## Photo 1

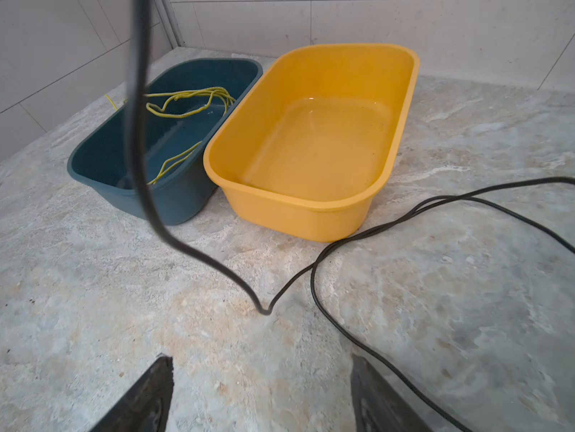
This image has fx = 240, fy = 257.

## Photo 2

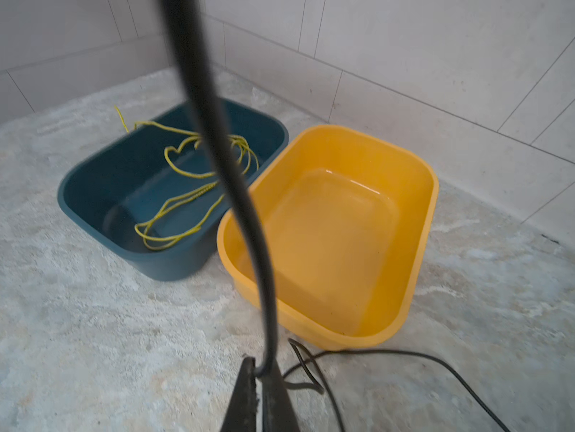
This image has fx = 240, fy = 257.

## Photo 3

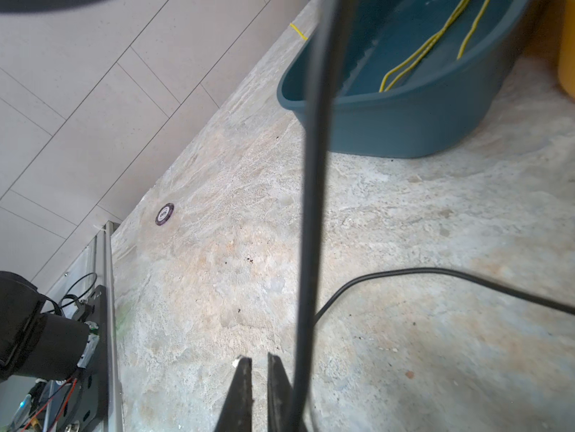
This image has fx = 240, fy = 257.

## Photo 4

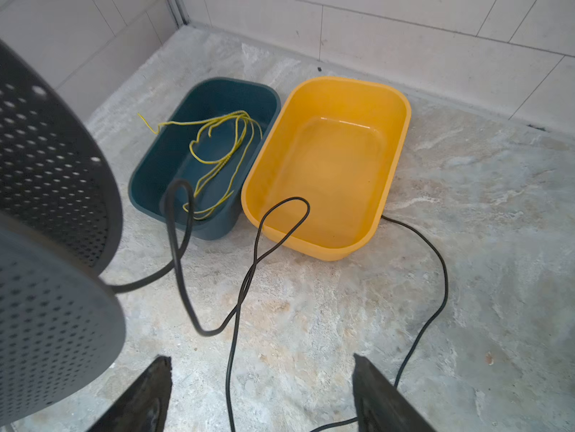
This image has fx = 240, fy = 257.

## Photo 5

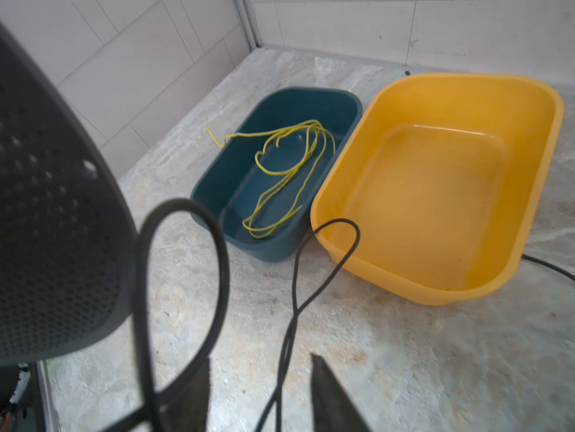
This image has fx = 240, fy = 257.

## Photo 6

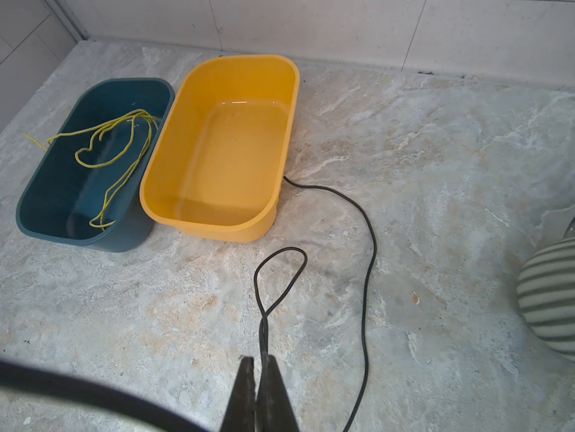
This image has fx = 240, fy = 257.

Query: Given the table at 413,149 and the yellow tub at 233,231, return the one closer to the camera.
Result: yellow tub
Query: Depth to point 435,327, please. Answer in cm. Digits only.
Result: 24.9
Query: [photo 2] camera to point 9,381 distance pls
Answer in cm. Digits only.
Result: 16.6
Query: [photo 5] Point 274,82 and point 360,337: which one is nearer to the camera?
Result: point 360,337
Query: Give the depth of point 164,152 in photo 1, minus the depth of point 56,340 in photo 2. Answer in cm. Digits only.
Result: 15.2
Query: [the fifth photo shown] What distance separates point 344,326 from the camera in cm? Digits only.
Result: 25.5
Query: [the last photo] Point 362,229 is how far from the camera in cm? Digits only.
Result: 29.6
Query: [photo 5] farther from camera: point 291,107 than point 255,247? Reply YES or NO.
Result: YES
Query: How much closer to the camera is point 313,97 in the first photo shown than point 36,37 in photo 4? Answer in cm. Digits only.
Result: 6.5
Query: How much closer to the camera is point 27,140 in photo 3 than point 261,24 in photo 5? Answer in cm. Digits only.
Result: 23.8
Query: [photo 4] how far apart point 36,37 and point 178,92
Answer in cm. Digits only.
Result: 26.8
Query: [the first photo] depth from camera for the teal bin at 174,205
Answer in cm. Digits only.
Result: 23.2
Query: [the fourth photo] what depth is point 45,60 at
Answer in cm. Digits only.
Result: 45.1
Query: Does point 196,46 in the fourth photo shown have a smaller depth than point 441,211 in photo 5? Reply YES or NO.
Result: NO
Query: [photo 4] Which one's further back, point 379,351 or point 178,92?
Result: point 178,92
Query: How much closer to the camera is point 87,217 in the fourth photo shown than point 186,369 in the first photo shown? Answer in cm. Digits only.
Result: 6.1
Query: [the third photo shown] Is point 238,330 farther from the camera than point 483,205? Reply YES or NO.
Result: YES
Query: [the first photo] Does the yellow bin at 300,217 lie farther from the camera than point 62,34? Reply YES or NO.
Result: NO
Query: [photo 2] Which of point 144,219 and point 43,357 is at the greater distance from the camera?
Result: point 144,219
